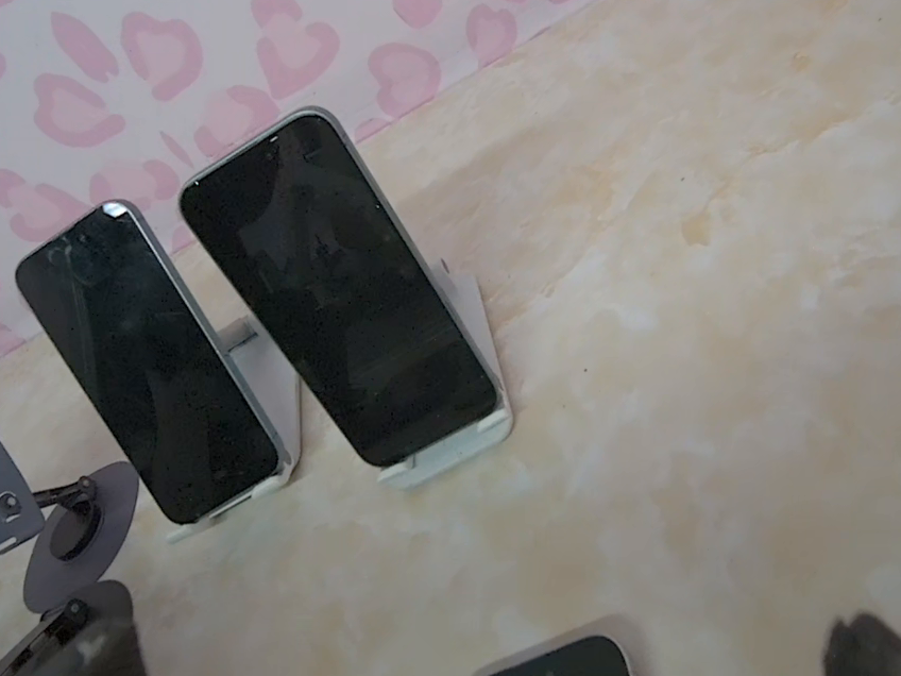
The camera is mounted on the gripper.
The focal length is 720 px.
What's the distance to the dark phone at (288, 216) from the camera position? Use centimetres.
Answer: 28.0 centimetres.
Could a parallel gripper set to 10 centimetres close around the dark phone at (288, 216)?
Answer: Yes.
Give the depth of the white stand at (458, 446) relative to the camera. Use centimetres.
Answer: 32.2 centimetres.
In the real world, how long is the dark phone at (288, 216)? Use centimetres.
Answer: 14.3 centimetres.
